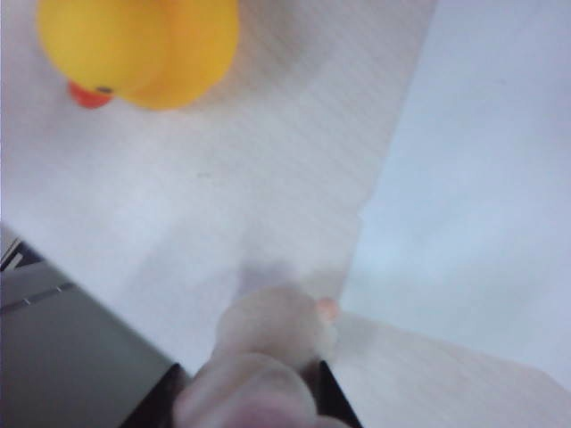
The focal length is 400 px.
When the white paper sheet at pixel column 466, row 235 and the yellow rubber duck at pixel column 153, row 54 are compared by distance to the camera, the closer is the yellow rubber duck.
